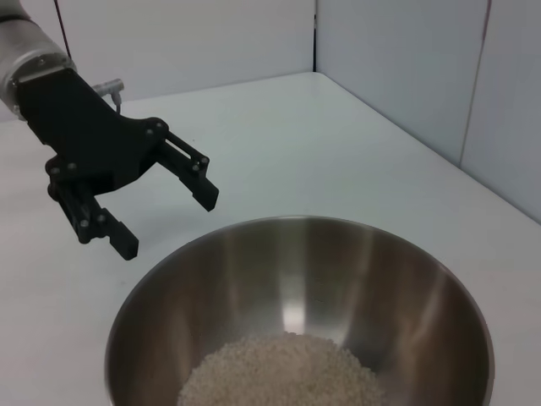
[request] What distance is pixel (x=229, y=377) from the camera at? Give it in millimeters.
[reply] 360 mm.
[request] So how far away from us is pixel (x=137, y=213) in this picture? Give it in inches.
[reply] 22.3 in.
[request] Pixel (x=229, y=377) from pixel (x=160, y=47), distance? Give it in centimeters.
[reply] 59.4 cm.
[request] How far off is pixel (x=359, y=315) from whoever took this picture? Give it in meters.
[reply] 0.384 m.
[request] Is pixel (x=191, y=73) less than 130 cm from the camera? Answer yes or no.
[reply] Yes.
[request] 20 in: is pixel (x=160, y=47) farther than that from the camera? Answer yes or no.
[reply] Yes.
